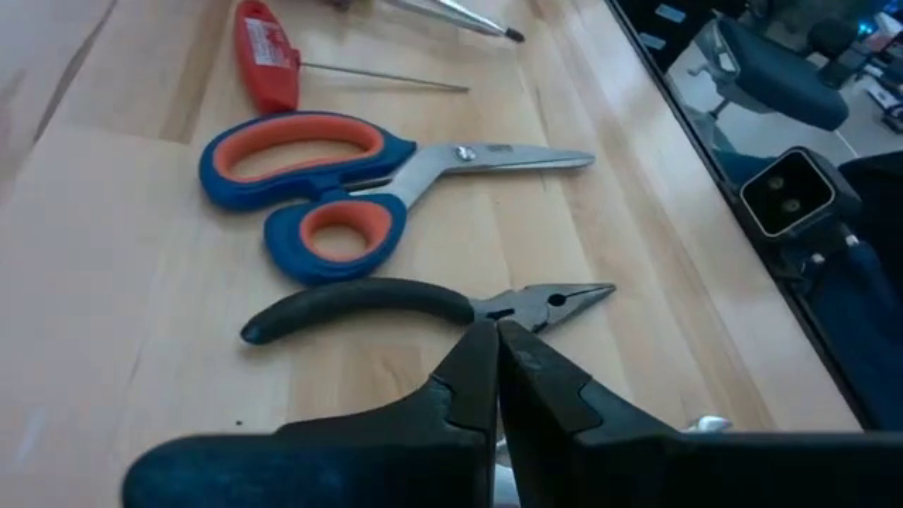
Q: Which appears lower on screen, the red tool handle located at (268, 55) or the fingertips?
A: The fingertips are lower in the 2D image.
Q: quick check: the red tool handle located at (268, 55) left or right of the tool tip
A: My answer: left.
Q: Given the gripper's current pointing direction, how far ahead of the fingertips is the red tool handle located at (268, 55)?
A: 12.1 cm from the fingertips.
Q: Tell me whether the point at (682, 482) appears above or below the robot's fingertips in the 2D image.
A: In the 2D image, the point at (682, 482) is below the robot's fingertips.
